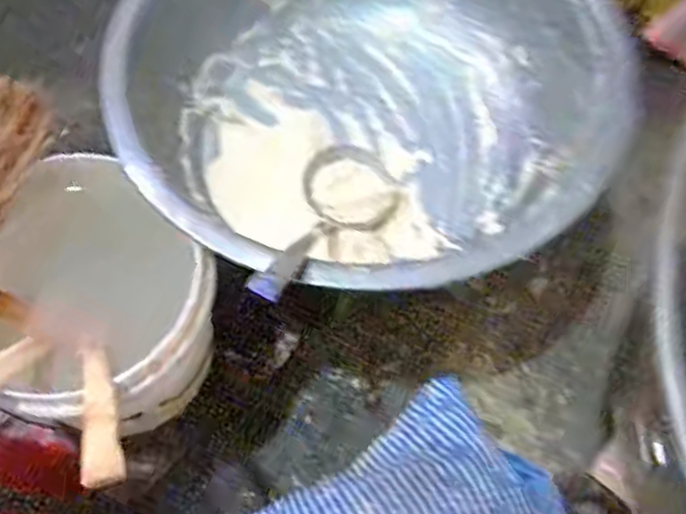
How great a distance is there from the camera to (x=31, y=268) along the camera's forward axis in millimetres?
608

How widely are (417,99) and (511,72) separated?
117 mm

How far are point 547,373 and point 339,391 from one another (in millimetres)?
300

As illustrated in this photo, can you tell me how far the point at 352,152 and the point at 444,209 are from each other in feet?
0.441

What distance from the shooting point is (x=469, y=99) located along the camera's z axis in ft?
2.868

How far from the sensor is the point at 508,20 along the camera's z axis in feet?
2.840

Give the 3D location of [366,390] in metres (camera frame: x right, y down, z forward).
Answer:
(0.031, 0.190, 0.969)

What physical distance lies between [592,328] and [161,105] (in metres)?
0.673

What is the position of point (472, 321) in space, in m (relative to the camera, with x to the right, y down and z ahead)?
(0.185, 0.094, 1.008)

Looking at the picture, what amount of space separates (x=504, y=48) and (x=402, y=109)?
0.470 feet

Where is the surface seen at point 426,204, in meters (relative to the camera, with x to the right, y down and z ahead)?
(0.100, -0.064, 0.841)

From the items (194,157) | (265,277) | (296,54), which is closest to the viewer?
(265,277)

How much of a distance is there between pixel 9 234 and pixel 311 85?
0.435 meters

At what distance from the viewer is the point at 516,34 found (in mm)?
864

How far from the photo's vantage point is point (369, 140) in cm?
86.4

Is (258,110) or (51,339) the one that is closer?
(51,339)

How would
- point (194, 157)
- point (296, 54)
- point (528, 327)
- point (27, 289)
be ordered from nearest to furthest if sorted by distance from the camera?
point (27, 289) → point (194, 157) → point (296, 54) → point (528, 327)

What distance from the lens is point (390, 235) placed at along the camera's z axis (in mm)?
799

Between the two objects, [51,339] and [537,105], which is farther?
[537,105]

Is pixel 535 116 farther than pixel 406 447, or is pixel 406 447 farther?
pixel 535 116

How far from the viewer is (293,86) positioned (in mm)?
868

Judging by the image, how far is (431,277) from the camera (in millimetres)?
628

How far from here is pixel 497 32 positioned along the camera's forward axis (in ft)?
2.866
